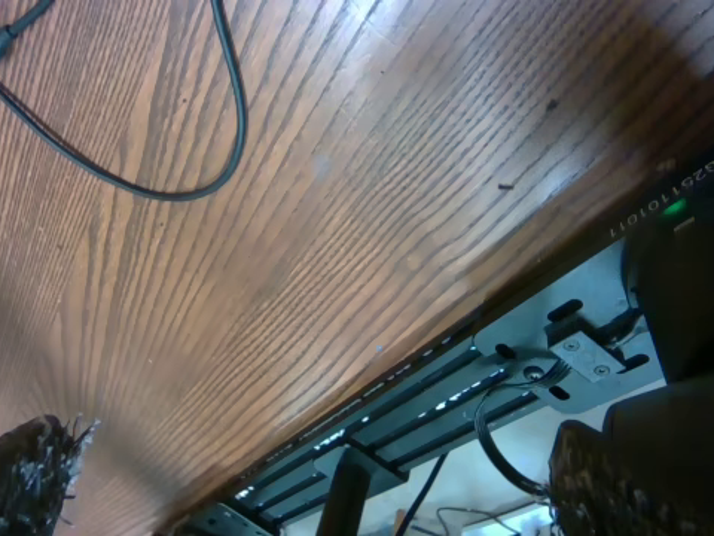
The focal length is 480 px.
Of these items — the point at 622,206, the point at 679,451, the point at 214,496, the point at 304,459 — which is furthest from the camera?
the point at 214,496

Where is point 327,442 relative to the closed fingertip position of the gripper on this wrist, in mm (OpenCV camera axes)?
(-13, 88, 242)

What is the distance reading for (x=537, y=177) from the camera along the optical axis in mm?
213

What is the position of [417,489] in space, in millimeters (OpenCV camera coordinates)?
(44, 166, 366)

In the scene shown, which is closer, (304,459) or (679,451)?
(679,451)

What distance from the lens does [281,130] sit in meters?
0.227

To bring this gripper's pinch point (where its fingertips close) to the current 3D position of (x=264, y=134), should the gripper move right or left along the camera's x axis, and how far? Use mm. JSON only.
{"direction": "left", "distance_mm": 37}

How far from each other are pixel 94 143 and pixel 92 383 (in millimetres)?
247

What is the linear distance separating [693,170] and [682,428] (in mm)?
120

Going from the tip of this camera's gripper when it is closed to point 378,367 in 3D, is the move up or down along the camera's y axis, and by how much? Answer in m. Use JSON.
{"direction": "down", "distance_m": 0.028}

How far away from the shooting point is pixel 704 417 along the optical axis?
10.2cm

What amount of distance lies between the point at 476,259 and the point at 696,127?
0.100m

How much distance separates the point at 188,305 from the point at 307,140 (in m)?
0.154

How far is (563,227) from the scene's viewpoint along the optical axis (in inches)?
8.75

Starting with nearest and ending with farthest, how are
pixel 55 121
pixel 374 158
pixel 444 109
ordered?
1. pixel 444 109
2. pixel 374 158
3. pixel 55 121

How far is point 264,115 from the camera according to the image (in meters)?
0.225

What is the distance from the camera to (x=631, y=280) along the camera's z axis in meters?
0.160

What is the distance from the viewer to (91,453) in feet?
1.634

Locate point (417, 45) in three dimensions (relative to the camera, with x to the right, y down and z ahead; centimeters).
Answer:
(2.4, -8.8, 19.3)

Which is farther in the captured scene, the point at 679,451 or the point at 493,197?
the point at 493,197

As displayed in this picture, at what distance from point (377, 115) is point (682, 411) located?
0.158 m

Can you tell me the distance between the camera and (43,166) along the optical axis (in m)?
0.278

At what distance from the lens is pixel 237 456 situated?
418 mm

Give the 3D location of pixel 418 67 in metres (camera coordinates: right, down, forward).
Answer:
(0.025, -0.081, 0.198)

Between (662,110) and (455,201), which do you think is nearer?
(662,110)

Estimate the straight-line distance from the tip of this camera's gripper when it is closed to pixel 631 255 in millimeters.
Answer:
128

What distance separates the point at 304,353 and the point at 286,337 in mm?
16
